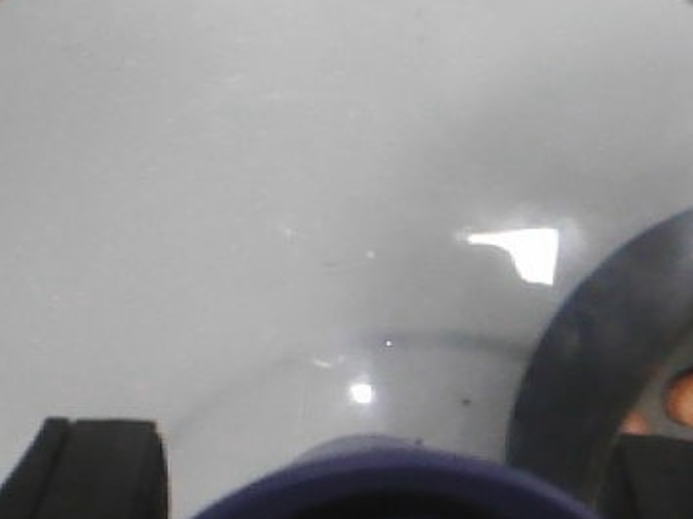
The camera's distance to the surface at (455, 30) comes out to twenty-seven centimetres.
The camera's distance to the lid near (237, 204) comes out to twenty-seven centimetres.
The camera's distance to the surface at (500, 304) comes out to twenty-eight centimetres.
